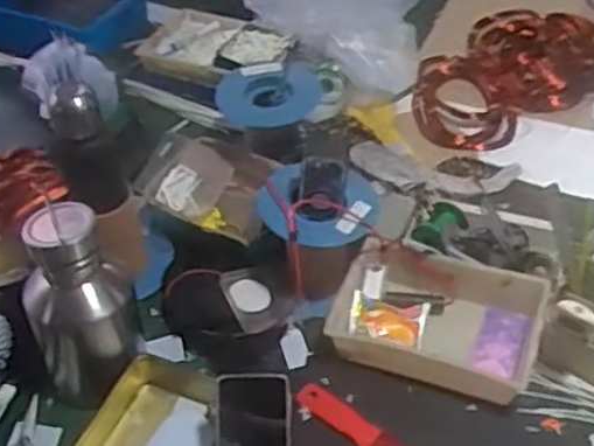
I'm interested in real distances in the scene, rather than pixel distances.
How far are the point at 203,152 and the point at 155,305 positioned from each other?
22.2 cm

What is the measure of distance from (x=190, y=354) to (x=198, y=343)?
0.02m

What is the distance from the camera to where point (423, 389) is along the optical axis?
1023mm

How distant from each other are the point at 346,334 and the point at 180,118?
56.5 centimetres

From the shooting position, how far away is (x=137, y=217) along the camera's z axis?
3.951 feet

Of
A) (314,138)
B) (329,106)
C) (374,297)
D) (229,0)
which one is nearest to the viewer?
(374,297)

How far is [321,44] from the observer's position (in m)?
1.40

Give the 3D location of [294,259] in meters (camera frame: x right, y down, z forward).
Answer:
(-0.003, 0.048, 1.072)

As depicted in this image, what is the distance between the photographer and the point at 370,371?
3.415 feet

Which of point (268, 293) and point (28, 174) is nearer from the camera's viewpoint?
point (268, 293)

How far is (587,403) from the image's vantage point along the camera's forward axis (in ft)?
3.23

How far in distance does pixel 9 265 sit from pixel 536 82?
88.8 cm

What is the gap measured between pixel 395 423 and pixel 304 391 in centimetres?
11.7

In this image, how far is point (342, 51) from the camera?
4.622 feet

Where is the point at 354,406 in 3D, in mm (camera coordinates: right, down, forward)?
(70, 226, 1018)

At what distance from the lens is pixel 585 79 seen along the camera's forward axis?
1.42 meters

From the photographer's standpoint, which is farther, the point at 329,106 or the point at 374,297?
the point at 329,106

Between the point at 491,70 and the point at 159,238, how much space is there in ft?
2.12

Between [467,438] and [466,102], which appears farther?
[466,102]

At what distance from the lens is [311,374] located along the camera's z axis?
3.449 ft

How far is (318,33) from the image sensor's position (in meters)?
1.40

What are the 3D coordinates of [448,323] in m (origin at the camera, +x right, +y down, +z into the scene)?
(0.199, 0.133, 1.092)

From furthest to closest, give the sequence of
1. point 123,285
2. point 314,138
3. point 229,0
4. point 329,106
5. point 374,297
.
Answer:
1. point 229,0
2. point 329,106
3. point 314,138
4. point 374,297
5. point 123,285
